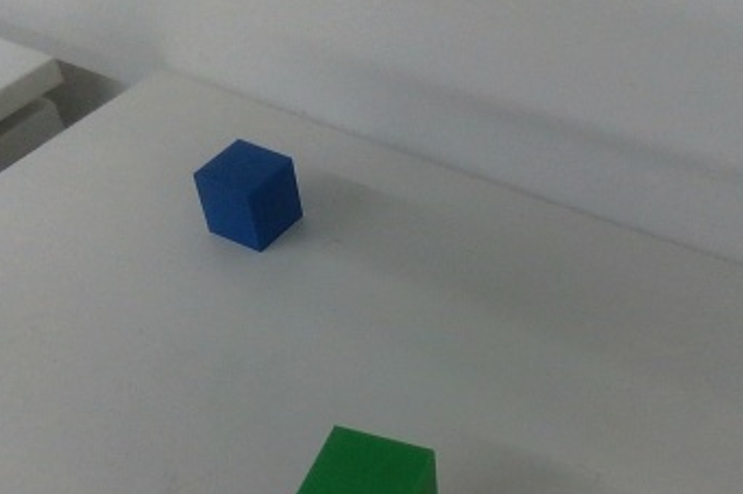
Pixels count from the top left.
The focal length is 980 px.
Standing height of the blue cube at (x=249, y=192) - 5 cm.
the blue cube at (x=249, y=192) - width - 8 cm.
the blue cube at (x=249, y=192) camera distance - 68 cm.
